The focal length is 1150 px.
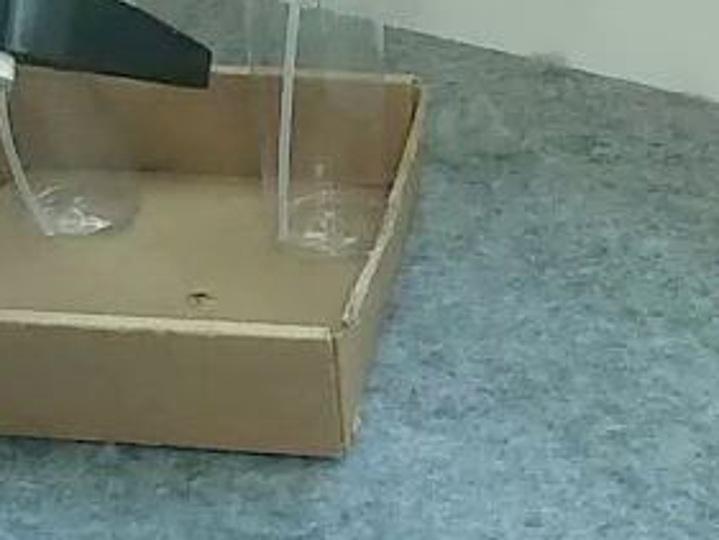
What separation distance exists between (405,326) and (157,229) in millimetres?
100

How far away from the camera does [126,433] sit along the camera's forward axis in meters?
0.305

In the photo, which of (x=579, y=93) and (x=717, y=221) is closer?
(x=717, y=221)

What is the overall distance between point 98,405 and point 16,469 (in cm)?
2.8

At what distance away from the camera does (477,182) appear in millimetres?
420

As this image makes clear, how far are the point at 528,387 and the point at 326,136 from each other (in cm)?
10.6

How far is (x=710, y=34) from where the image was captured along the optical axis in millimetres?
457

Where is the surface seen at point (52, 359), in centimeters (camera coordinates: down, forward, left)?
(2.3, 29.2, 7.6)

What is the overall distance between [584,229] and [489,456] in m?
0.120

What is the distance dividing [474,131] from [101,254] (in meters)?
0.154

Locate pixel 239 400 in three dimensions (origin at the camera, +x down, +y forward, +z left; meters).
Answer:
(0.033, 0.291, 0.030)

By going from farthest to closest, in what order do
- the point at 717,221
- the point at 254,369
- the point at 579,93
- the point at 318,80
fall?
1. the point at 579,93
2. the point at 717,221
3. the point at 318,80
4. the point at 254,369

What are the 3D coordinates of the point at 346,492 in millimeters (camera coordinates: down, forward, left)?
(56, 290, 3)

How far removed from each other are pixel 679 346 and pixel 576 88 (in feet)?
0.591

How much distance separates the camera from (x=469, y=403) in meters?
0.317

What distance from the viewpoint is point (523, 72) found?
0.499 metres

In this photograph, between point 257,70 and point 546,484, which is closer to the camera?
point 546,484

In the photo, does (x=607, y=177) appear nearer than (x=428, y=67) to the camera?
Yes

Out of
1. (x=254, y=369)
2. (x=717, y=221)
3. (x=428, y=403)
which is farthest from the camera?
(x=717, y=221)

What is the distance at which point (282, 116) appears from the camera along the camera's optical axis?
0.362 m

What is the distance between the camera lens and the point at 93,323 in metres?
0.285

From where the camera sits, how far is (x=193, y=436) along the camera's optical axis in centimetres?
30.1

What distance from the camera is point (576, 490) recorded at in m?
0.286
